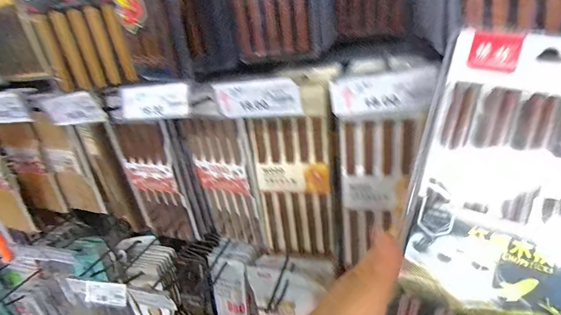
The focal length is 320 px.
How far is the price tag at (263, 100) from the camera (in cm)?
34.9
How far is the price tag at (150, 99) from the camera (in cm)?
38.0
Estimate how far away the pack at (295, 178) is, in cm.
48.9
